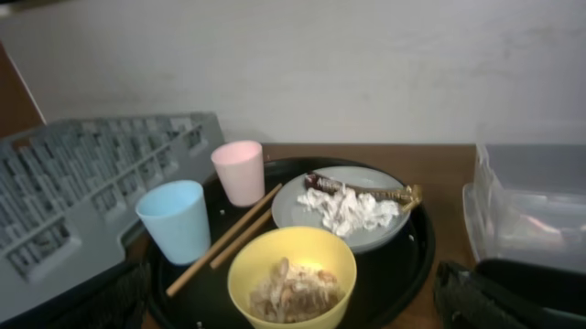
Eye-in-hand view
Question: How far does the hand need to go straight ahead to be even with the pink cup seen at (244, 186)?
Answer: The pink cup seen at (244, 186): 316 millimeters.

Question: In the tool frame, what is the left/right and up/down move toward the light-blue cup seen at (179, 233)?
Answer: The gripper should go 127 millimeters left and 140 millimeters down.

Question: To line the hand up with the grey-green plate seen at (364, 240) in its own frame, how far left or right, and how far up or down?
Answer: Go 89 millimeters right and 163 millimeters down.

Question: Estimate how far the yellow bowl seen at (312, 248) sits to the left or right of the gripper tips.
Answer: Roughly 23 millimeters right for the yellow bowl.

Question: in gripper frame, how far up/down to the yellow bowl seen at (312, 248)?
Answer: In the gripper frame, the vertical correction needed to align with the yellow bowl seen at (312, 248) is 150 millimeters down.

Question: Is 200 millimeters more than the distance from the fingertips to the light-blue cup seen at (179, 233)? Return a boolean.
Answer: False

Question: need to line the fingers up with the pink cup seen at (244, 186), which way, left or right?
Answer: Left, as far as I can tell.

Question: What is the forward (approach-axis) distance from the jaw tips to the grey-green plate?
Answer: I'd say 218 millimeters.

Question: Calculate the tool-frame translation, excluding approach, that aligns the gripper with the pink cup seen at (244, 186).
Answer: In the tool frame, pointing the fingers straight at the pink cup seen at (244, 186) calls for a shift of 70 millimeters left and 143 millimeters down.

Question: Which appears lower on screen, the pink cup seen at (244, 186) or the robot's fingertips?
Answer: The robot's fingertips are lower in the image.

